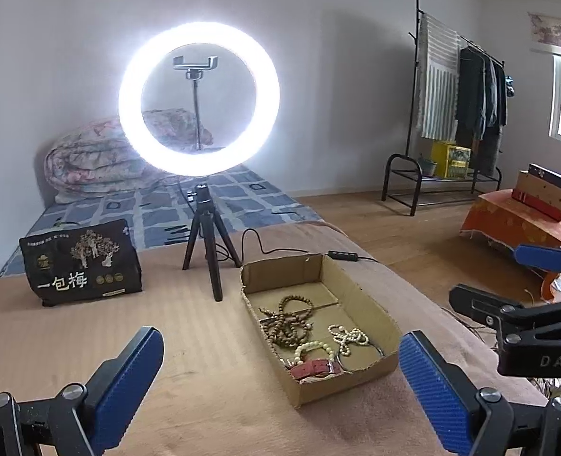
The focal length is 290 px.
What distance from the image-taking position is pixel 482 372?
0.336 metres

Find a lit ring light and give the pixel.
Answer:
(199,101)

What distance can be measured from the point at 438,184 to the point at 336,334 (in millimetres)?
2471

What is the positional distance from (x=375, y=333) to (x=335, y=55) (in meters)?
1.964

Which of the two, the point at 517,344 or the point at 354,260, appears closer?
the point at 517,344

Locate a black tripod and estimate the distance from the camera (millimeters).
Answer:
(208, 246), 509 millimeters

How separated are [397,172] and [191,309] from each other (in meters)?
1.901

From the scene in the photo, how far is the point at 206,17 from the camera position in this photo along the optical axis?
1341 mm

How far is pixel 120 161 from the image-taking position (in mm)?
1063

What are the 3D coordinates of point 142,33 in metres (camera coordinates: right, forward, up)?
(-0.752, 1.216, 1.087)

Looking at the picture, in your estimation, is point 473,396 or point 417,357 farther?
point 417,357

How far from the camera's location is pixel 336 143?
6.774 feet

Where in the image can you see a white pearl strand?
(348, 337)

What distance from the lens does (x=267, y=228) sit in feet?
2.540

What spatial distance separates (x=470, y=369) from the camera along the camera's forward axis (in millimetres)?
345

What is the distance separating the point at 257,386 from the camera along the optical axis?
0.340 metres

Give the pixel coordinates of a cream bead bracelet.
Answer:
[313, 346]

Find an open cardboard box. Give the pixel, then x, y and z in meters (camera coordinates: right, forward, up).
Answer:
(377, 315), at (0.145, 0.406, -0.129)

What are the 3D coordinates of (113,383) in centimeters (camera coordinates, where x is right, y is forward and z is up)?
(-5.2, 7.0, -4.7)

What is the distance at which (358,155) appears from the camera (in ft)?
7.147

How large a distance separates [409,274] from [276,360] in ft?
3.490

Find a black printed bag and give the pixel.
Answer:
[83, 265]

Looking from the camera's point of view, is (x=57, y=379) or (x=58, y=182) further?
(x=58, y=182)
